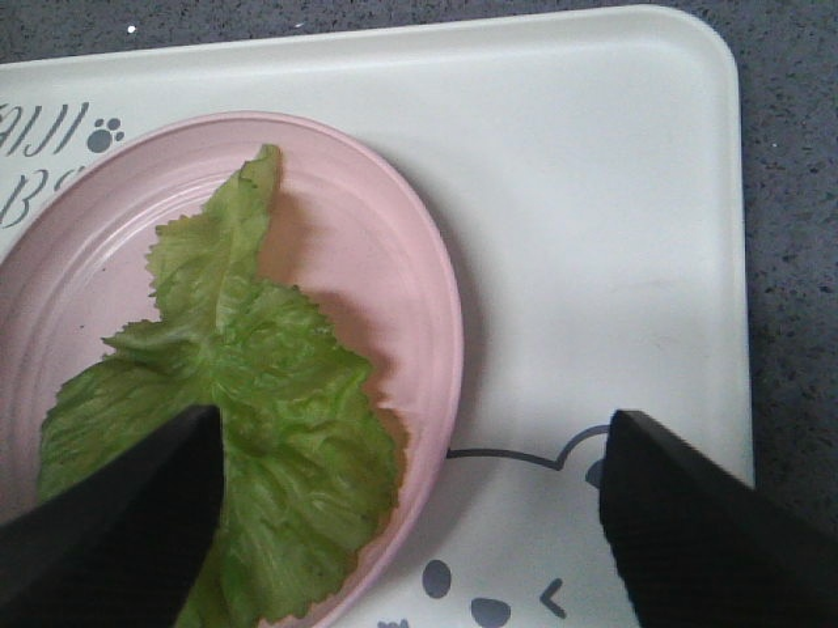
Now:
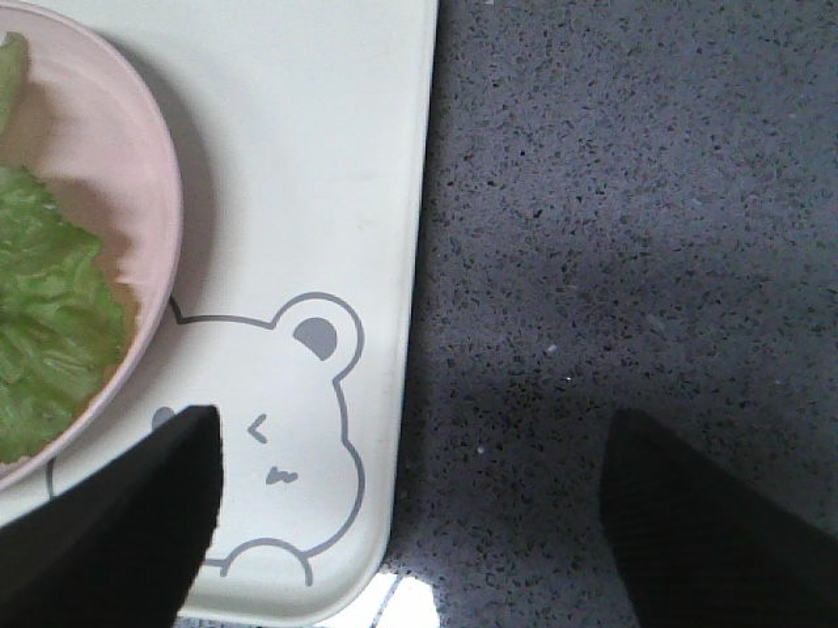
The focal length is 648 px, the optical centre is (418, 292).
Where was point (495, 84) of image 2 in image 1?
[813, 169]
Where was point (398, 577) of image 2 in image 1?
out of view
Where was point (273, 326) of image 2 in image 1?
[559, 466]
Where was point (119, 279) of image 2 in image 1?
[381, 404]
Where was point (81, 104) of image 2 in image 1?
[333, 213]
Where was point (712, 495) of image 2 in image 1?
on the gripper
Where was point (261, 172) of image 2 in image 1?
[529, 281]
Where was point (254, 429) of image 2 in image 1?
[548, 598]
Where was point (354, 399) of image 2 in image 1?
hidden
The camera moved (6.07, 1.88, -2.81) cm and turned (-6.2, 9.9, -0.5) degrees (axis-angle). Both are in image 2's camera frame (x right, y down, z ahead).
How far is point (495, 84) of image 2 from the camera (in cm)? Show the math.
Match in image 1: (813, 169)
Lens distortion: small
With the camera's turn undone = (813, 169) rotated by (6.2, -9.9, 0.5) degrees = (682, 111)
Disparity in x = 682 - 495 = 187 px
Pixels from centre = 682 - 418 = 264 px
Depth = (focal length * move right - pixels from centre * move ahead) / disparity = (648 * 6.07 - 264 * (-2.81)) / 187 = (3933.36 - (-741.84)) / 187 = 4675.2 / 187 = 25.0 cm
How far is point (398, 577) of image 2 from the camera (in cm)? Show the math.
Match in image 1: out of view, so can't triangulate
Depth ~ 21.5 cm
